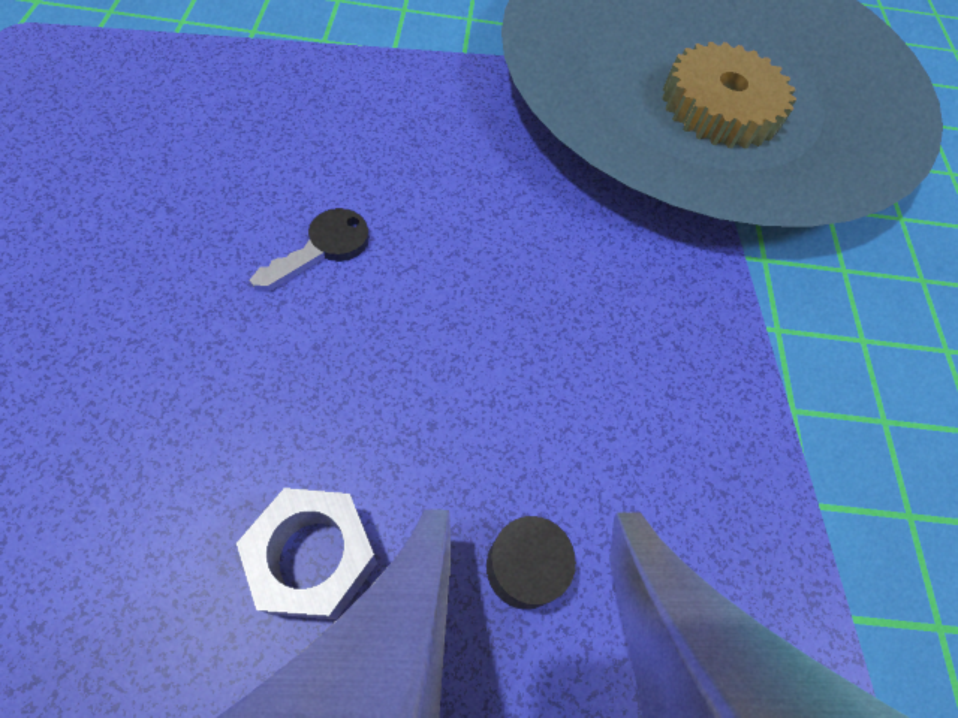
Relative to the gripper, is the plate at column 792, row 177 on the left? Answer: no
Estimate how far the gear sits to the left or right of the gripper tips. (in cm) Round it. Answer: right: 7
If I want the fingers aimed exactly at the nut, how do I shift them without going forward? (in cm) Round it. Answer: left: 6 / down: 0
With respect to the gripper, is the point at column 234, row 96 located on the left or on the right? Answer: left
